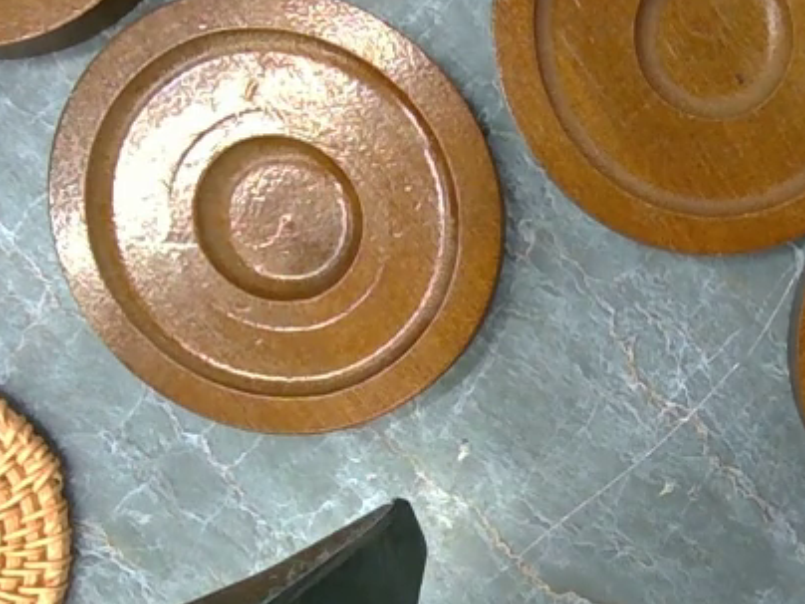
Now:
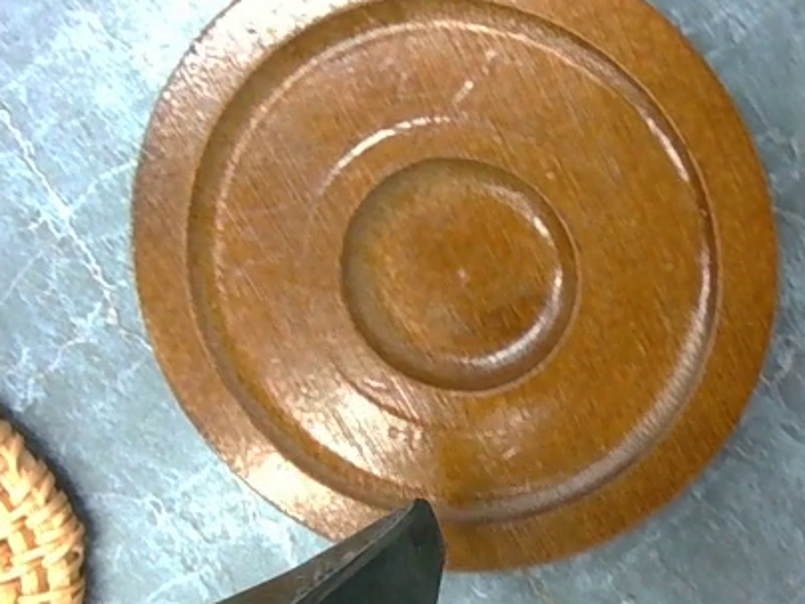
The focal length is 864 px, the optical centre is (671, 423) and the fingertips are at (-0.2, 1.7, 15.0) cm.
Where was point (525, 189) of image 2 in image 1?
[311, 150]
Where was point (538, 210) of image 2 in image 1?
[324, 163]
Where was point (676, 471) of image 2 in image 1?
[459, 324]
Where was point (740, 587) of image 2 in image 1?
[544, 417]
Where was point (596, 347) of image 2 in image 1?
[384, 250]
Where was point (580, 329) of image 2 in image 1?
[371, 240]
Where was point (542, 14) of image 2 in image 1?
[296, 30]
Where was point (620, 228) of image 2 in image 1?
[380, 163]
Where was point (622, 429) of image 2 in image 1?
[415, 303]
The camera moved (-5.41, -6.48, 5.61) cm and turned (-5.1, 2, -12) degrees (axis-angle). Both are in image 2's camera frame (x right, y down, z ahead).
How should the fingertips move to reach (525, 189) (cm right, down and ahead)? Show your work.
Match in image 1: (311, 150)
Lens distortion: small
Without the rotation = (311, 150) rotated by (5.1, -2, 12) degrees = (338, -18)
Parallax in y = -18 − 189 = -207 px
Pixels from centre = -18 − 423 = -441 px
Depth = (focal length × move down − pixels from centre × move ahead) ÷ parallax = (864 × (-6.48) − (-441) × 5.61) ÷ (-207) = (-5598.72 − (-2474.01)) ÷ (-207) = -3124.71 ÷ (-207) = 15.1 cm
Right of the camera = (x − centre x) × depth ÷ focal length = (525 − 671) × 15.1 ÷ 864 = -2.6 cm
Down from the camera = (y − centre y) × depth ÷ focal length = (189 − 423) × 15.1 ÷ 864 = -4.1 cm
Offset = (right, down, depth) − fingertips = (-2.6, -4.1, 15.1) − (-0.2, 1.7, 15.0) = (-2.4, -5.8, 0.1) cm
Between the fingers? no
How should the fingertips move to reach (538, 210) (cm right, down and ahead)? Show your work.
Match in image 1: (324, 163)
Lens distortion: small
Without the rotation = (324, 163) rotated by (5.1, -2, 12) degrees = (349, -1)
Parallax in y = -1 − 210 = -211 px
Pixels from centre = -1 − 423 = -424 px
Depth = (focal length × move down − pixels from centre × move ahead) ÷ parallax = (864 × (-6.48) − (-424) × 5.61) ÷ (-211) = (-5598.72 − (-2378.64)) ÷ (-211) = -3220.08 ÷ (-211) = 15.3 cm
Right of the camera = (x − centre x) × depth ÷ focal length = (538 − 671) × 15.3 ÷ 864 = -2.4 cm
Down from the camera = (y − centre y) × depth ÷ focal length = (210 − 423) × 15.3 ÷ 864 = -3.8 cm
Offset = (right, down, depth) − fingertips = (-2.4, -3.8, 15.3) − (-0.2, 1.7, 15.0) = (-2.2, -5.5, 0.3) cm
Between the fingers? no
